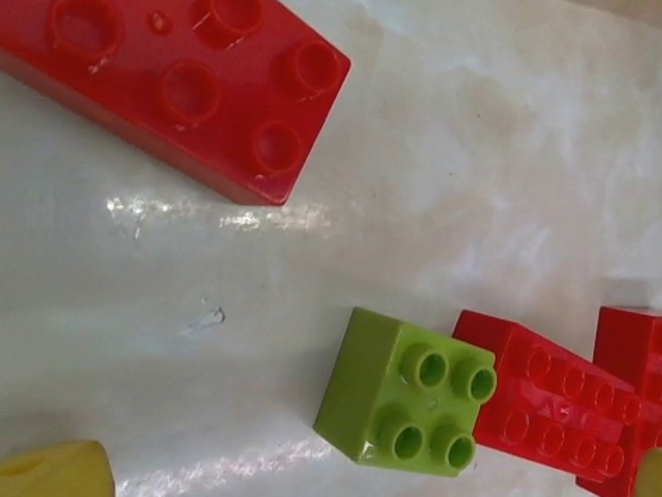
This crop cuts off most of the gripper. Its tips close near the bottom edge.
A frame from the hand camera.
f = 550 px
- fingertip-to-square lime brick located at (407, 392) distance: 3 centimetres.
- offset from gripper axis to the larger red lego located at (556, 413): 5 centimetres right, 3 centimetres down.
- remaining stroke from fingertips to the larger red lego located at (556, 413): 5 centimetres.
